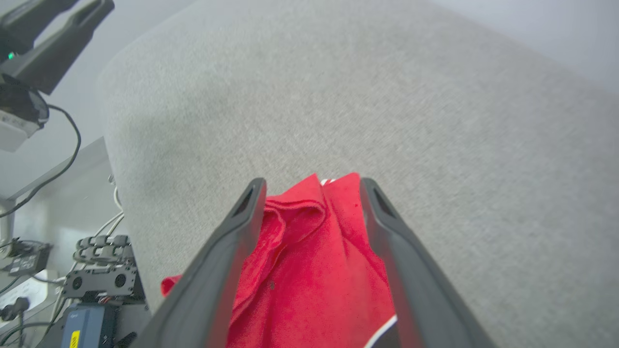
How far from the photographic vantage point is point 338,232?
171 mm

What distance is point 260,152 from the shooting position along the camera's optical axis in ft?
0.80

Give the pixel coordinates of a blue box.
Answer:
(91, 319)

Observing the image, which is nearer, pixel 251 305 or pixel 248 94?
pixel 251 305

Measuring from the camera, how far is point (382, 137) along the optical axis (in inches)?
8.78

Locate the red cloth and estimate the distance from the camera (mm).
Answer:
(310, 270), 170 mm

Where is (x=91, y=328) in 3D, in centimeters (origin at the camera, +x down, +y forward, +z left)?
(28.1, 39.4, 38.2)

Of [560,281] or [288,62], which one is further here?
[288,62]

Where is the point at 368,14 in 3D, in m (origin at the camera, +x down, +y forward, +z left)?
(-0.216, 0.328, -0.084)

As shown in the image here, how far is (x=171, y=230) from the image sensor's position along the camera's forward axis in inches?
9.37

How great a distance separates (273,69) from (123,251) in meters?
0.44

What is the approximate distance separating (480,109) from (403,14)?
0.18 m

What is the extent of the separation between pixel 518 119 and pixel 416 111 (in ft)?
0.29

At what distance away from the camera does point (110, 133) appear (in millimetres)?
336

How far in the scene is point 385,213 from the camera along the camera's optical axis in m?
0.09

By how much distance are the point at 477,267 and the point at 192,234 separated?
0.24m

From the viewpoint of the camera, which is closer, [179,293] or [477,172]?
[179,293]

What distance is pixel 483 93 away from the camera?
0.23m

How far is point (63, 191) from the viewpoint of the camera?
31.27 inches
